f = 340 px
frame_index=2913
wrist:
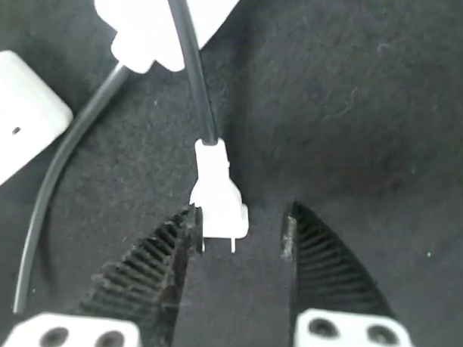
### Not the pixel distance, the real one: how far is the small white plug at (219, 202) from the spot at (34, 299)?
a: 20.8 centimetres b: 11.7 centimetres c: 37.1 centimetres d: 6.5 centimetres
b

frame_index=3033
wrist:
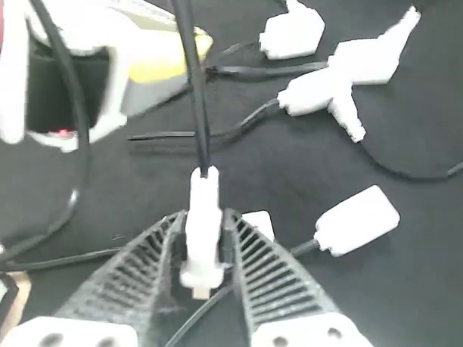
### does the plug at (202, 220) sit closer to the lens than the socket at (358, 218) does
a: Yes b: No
a

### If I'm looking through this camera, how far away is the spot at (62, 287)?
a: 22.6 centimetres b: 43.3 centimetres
a

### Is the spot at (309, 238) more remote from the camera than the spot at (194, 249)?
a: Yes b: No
a

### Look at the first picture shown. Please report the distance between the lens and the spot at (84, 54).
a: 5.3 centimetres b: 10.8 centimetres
b

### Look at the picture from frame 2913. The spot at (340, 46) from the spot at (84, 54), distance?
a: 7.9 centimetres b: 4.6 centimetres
a

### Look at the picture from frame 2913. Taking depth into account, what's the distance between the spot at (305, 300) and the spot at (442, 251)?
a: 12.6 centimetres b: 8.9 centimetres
b

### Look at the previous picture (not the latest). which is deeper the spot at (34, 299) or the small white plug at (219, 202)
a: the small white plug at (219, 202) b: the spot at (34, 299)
b

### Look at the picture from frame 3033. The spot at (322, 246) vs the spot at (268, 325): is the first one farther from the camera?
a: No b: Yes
b

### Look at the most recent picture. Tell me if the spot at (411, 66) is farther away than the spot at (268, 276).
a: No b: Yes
b

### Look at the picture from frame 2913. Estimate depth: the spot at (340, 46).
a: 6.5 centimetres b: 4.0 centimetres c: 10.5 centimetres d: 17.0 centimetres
c

